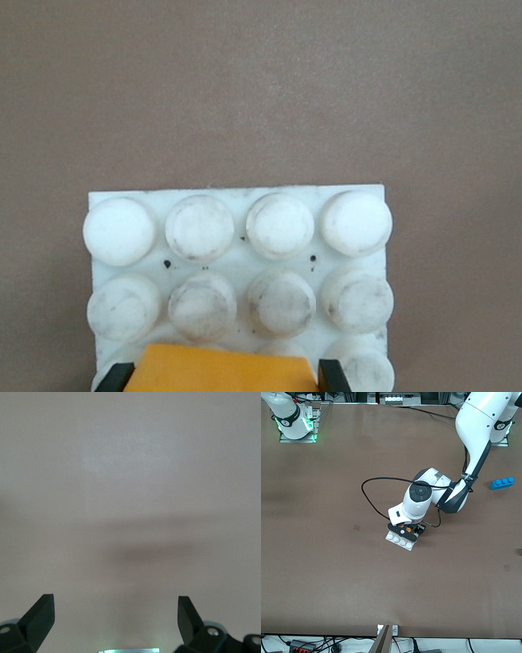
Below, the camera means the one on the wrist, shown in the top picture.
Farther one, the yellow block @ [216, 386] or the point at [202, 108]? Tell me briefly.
the point at [202, 108]
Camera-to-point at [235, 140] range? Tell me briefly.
Close to 7.7 inches.
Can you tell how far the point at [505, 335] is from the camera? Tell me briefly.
It's roughly 8.1 inches from the lens.
